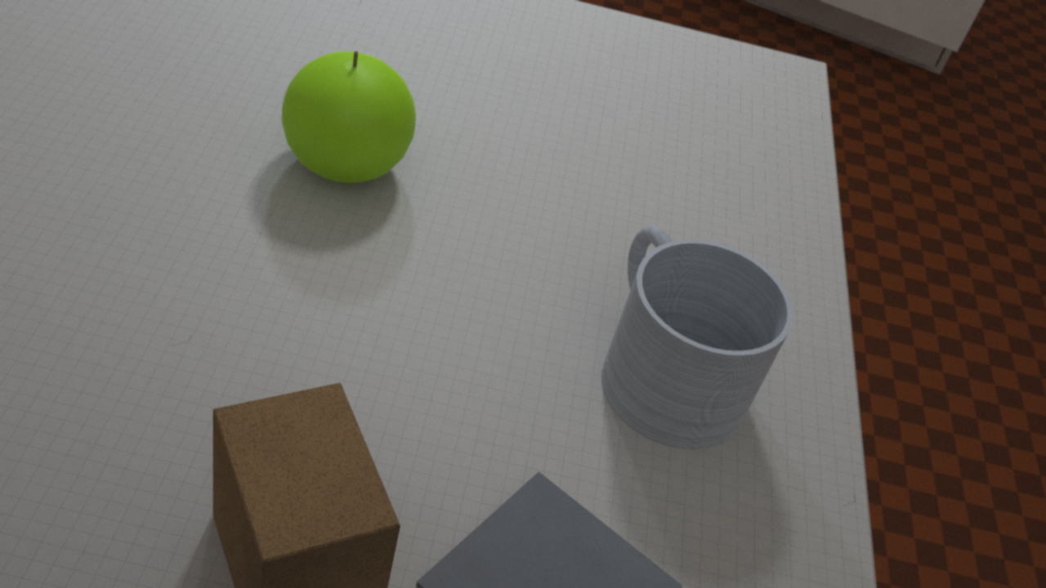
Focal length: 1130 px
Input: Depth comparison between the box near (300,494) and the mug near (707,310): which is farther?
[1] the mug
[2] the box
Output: [1]
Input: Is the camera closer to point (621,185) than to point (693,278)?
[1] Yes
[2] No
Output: [2]
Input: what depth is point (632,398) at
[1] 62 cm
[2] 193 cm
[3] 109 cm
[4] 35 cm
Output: [1]
